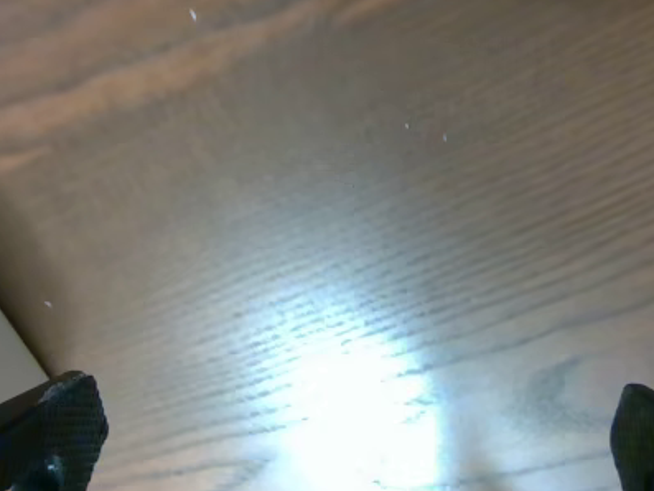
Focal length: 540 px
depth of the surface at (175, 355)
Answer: 26.6 cm.
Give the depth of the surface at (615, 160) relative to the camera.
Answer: 21.9 cm.
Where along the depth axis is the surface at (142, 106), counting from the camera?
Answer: 23.2 cm.
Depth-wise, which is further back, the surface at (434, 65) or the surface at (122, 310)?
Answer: The surface at (122, 310).
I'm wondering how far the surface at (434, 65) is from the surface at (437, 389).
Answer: 15.0 cm.
